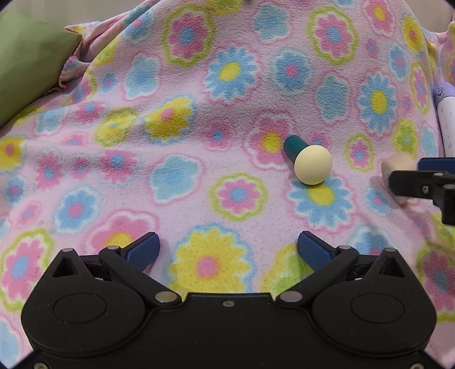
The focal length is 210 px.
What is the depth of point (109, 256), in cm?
8.1
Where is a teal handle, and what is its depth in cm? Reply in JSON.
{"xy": [293, 145], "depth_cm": 20.1}
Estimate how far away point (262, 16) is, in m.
0.19
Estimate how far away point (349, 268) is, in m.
0.08
